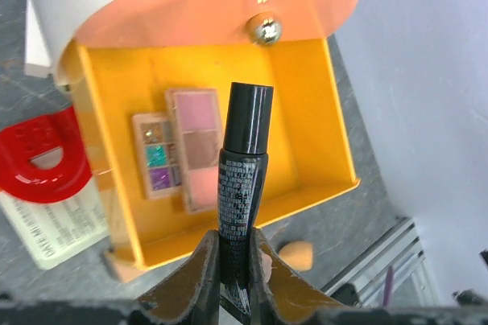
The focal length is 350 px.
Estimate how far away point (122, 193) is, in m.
0.21
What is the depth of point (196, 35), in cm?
22.2
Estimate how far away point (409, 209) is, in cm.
66.4
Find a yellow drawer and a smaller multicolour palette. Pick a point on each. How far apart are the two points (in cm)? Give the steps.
Yellow drawer: at (121, 78), depth: about 28.2 cm
Smaller multicolour palette: at (156, 149), depth: about 28.8 cm
Difference across the image: about 6.3 cm
Depth difference = 28.8 - 28.2 = 0.6 cm
Total distance = sqrt(difference across the image^2 + depth difference^2) = sqrt(6.3^2 + 0.6^2) = 6.3 cm
